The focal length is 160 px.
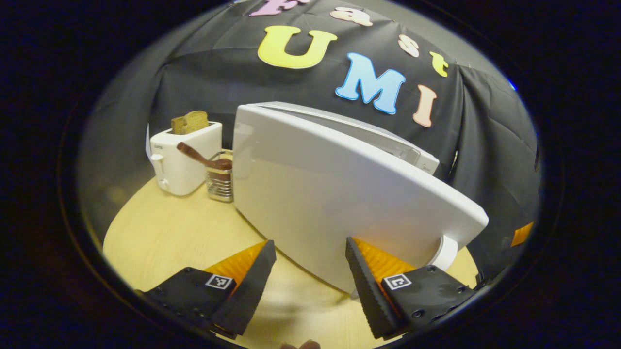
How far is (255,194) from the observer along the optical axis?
0.249 meters

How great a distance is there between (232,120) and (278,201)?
1.941ft

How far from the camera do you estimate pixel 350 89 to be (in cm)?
62.8

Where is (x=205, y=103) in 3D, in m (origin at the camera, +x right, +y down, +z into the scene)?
(-0.482, -0.382, 0.510)

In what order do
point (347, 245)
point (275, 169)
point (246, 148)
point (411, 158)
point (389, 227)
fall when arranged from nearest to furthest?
point (389, 227) → point (347, 245) → point (275, 169) → point (246, 148) → point (411, 158)

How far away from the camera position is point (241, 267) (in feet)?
0.282

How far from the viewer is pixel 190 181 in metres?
0.316

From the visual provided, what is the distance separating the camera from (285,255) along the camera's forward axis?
27.4cm

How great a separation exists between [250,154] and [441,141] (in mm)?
1224

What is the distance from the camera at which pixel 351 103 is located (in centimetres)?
66.9

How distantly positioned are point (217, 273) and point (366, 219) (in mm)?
136

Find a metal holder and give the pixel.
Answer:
(219,180)

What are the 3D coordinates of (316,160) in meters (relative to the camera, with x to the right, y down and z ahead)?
(0.005, -0.019, 0.152)

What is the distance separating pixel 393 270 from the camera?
0.251 ft

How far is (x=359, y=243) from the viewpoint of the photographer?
13.2cm

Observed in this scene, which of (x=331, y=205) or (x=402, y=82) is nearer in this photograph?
(x=331, y=205)

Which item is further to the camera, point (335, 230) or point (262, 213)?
point (262, 213)

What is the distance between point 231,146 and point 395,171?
0.733 meters
